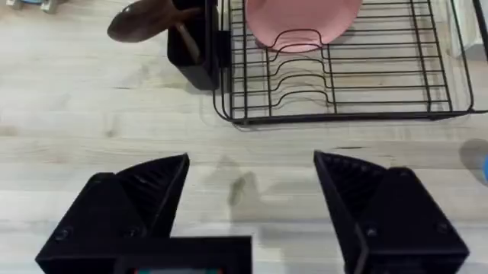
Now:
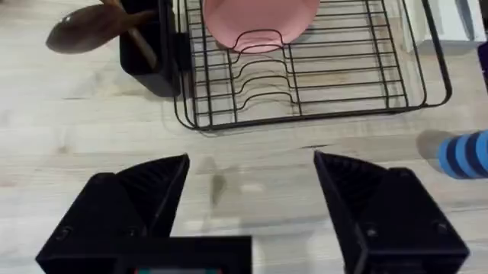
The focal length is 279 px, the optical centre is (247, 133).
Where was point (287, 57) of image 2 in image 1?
[326, 57]
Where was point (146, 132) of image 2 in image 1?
[185, 122]
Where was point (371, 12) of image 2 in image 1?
[417, 15]
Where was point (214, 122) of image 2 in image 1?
[249, 116]
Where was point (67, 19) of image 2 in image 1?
[126, 10]
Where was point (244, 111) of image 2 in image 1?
[279, 108]
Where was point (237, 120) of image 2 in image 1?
[271, 116]
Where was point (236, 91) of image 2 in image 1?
[272, 88]
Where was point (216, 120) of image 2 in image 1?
[250, 115]
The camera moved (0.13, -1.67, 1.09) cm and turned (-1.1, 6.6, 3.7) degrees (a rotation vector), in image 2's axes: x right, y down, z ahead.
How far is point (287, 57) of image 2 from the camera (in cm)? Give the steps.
In image 1: (326, 57)
Lens distortion: small
Corrected for the turn = (326, 57) rotated by (1.1, -6.6, -3.7) degrees = (288, 49)
Parallax in y = 49 - 57 = -8 px, too small to triangulate
Depth ≈ 50.1 cm
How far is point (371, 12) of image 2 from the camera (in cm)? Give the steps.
In image 1: (417, 15)
Lens distortion: small
Corrected for the turn = (417, 15) rotated by (1.1, -6.6, -3.7) degrees = (369, 7)
Parallax in y = 7 - 12 = -5 px, too small to triangulate
Depth ≈ 53.6 cm
